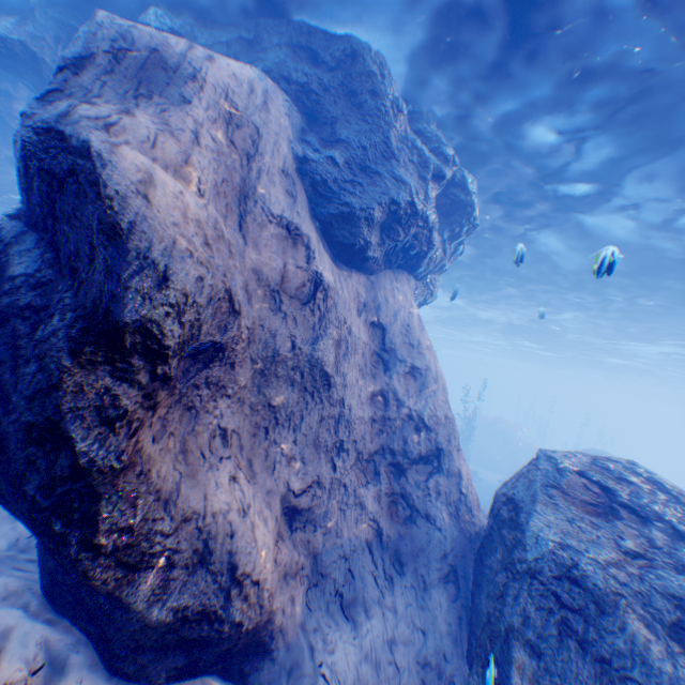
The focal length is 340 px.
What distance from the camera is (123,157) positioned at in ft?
8.97

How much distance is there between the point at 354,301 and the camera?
7.11 meters

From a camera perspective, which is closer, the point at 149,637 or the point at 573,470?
the point at 149,637

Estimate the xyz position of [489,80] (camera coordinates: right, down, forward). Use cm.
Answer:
(317, -564, 738)

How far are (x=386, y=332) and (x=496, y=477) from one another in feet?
81.8

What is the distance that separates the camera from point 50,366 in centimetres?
242

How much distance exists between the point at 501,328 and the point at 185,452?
32590 mm

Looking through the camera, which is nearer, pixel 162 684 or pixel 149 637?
pixel 149 637

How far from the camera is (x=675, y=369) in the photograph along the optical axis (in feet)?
99.1

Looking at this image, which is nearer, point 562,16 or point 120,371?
point 120,371

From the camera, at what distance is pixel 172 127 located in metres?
3.89

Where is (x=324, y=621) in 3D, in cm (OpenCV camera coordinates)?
(-24, 378, 464)

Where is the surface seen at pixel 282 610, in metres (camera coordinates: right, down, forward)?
(-0.71, 3.16, 4.04)

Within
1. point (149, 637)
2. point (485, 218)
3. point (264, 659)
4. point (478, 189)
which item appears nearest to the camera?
point (149, 637)

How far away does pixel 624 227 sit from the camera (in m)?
11.4

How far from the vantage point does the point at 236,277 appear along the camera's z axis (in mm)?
3992

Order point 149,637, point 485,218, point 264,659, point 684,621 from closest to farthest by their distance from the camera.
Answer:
point 149,637 < point 264,659 < point 684,621 < point 485,218

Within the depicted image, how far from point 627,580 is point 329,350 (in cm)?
496

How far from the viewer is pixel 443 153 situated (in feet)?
26.8

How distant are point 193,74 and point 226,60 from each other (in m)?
1.56

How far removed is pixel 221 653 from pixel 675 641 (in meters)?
5.07

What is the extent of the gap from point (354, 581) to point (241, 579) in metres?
2.49

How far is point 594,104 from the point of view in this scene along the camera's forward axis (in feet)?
23.9
